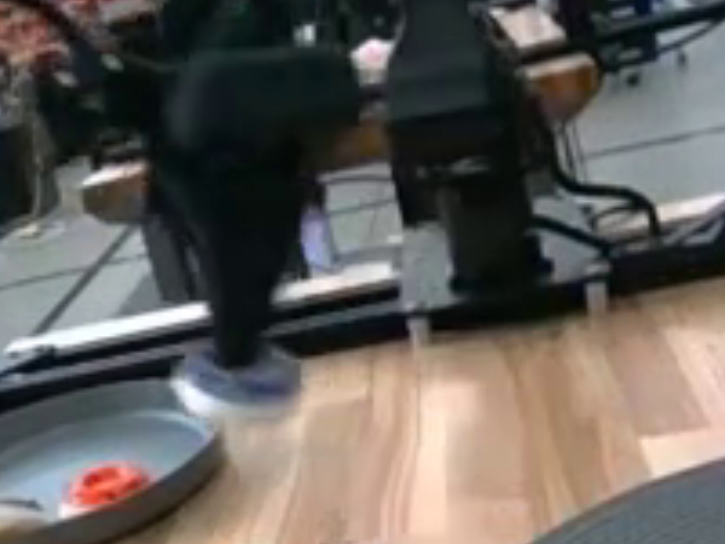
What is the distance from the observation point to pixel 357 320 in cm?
79.0

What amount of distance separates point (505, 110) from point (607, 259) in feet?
0.377

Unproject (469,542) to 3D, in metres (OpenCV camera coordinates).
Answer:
(0.045, 0.117, 0.510)

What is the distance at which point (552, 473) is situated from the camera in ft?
1.822

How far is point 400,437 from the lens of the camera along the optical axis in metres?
0.634

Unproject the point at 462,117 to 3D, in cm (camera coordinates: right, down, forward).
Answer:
(5.5, -8.8, 71.9)

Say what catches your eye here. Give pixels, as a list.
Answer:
- grey plate (59, 480)

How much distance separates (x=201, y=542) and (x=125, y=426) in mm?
174

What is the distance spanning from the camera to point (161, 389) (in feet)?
2.443

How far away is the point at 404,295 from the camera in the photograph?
0.783 m

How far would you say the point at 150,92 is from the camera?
0.465 m

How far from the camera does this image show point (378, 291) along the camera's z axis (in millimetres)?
826

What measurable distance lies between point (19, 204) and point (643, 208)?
4.527m

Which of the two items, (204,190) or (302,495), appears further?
(302,495)

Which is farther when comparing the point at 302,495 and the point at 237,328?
the point at 302,495

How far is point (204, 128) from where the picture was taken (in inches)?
16.47

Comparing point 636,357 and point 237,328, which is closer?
point 237,328

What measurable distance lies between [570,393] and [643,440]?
75mm
